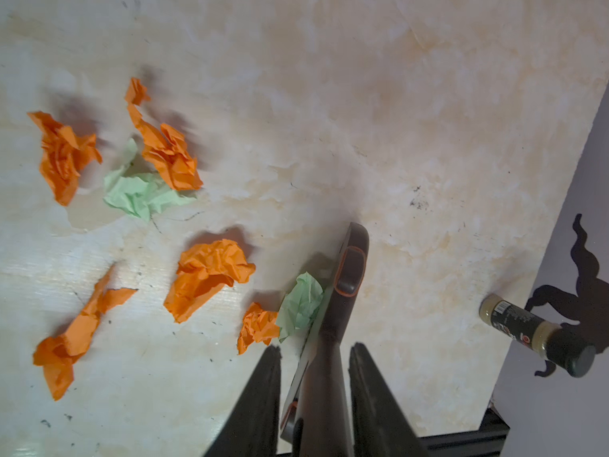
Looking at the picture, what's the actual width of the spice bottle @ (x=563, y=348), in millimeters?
Roughly 35 mm
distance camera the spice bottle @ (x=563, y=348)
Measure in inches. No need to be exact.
Roughly 11 in
